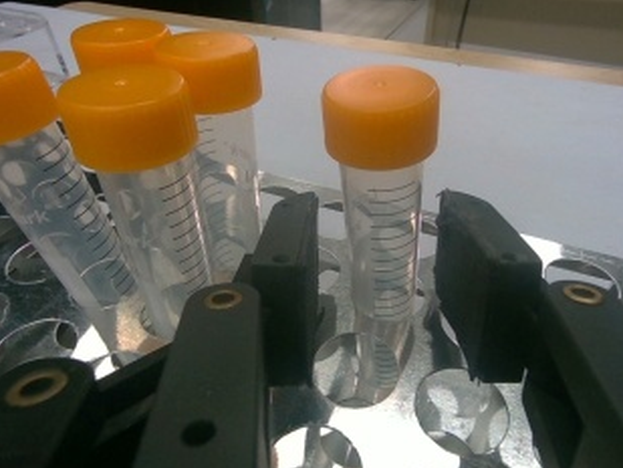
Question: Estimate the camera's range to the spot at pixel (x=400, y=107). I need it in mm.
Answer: 71

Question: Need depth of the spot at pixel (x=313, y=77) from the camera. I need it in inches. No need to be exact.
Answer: 16

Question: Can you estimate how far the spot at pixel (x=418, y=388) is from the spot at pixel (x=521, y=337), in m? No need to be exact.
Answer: 0.03

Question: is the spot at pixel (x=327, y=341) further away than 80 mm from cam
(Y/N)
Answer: Y

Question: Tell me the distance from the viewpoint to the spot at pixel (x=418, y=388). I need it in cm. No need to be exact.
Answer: 9

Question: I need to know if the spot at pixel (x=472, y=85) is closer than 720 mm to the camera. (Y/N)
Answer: Y

